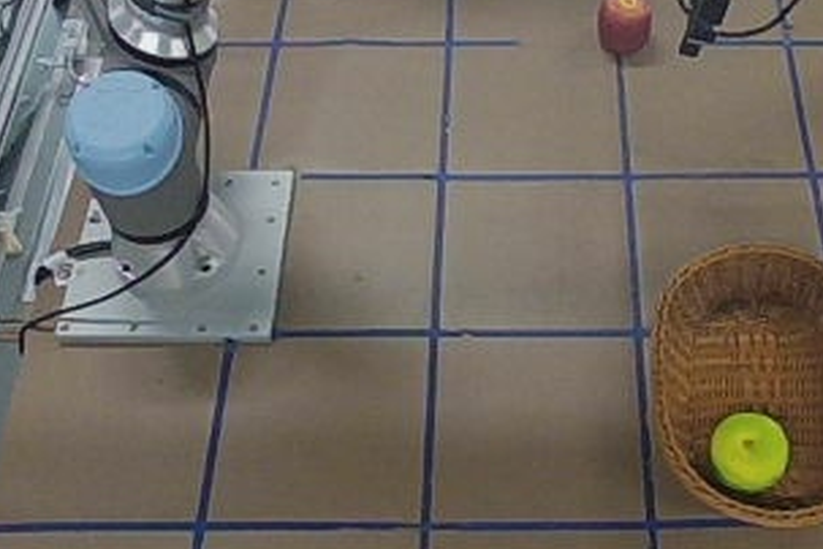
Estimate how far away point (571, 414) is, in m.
1.128
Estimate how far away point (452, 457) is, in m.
1.103
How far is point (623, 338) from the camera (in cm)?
117.8
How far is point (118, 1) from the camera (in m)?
1.065
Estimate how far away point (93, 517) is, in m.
1.067
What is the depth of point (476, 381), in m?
1.150
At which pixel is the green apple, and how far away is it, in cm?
(751, 452), 101.0 cm
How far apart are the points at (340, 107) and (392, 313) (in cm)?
34.5
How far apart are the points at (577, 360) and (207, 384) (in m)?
0.426
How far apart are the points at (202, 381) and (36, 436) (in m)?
0.187
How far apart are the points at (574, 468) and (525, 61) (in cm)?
62.6
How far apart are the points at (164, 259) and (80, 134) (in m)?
0.171
